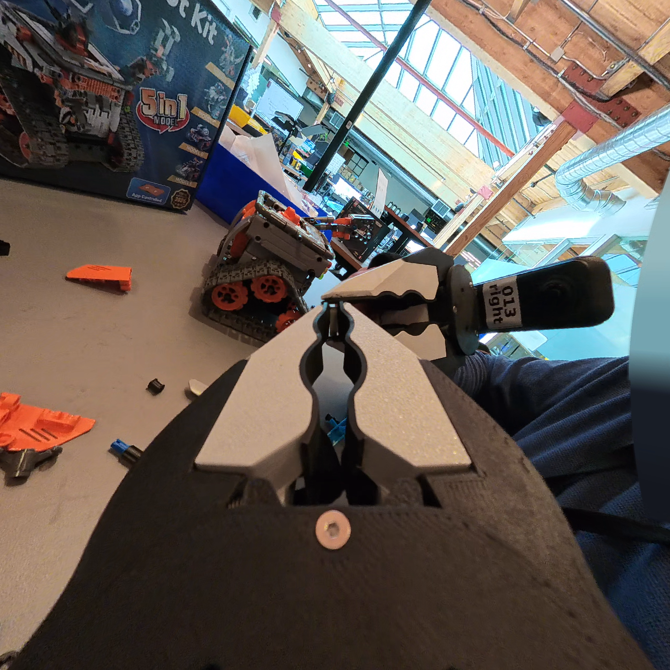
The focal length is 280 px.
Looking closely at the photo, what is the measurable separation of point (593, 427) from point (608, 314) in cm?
16.6

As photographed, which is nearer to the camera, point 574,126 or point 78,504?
point 78,504

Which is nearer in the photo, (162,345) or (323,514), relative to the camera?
(323,514)

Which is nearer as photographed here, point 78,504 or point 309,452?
point 309,452

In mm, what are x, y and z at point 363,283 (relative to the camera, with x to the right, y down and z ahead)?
(15, -28, 154)

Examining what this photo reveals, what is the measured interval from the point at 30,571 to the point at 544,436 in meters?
0.39

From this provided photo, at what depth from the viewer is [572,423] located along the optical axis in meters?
0.29

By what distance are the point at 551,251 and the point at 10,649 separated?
5.24m

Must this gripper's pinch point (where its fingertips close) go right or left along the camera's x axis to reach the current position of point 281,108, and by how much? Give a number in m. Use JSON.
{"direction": "left", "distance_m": 0.778}

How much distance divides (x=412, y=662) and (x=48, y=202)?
394 mm

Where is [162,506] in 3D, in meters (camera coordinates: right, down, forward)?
(-0.035, 0.034, 0.056)

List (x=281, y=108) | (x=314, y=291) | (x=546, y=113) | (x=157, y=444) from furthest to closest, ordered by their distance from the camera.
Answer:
(x=281, y=108)
(x=546, y=113)
(x=314, y=291)
(x=157, y=444)

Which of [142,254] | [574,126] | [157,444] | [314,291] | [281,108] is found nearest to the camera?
[157,444]

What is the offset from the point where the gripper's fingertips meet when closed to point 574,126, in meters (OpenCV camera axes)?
(2.583, -2.240, 2.884)

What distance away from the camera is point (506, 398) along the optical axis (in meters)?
0.38

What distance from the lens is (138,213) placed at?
13.61 inches

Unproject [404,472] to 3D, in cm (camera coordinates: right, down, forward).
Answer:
(1.6, 3.1, 6.3)

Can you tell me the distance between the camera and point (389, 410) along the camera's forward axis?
77 mm

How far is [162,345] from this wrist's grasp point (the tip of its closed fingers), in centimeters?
15.9

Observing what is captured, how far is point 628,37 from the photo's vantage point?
249.6cm

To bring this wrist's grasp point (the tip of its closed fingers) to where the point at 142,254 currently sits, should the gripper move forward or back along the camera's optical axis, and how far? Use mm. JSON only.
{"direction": "forward", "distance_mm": 141}

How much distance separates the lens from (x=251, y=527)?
0.162ft

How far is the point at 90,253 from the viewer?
0.818 ft

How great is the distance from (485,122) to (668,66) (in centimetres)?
270.5

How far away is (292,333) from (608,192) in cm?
499.9

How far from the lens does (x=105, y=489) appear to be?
140mm

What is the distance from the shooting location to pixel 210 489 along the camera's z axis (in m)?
0.06
